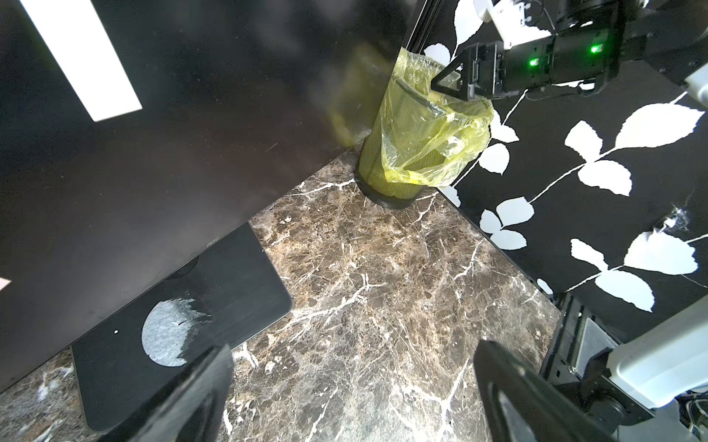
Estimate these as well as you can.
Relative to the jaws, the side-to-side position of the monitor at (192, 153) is 0.11 m left.
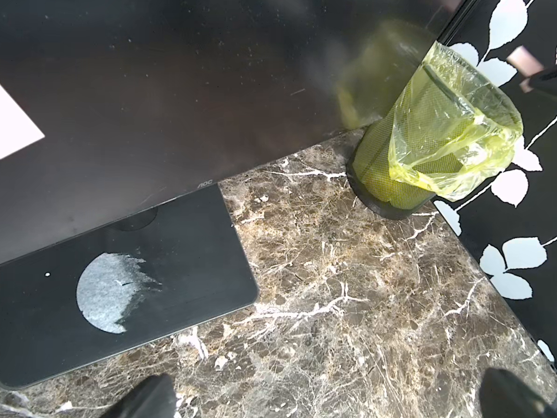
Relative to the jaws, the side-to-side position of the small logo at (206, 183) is 0.10 m left.
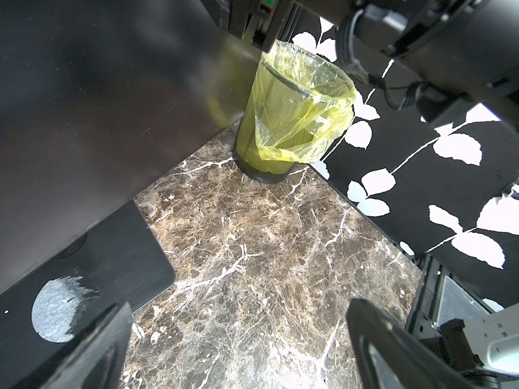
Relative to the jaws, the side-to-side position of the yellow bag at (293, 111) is 0.11 m right.
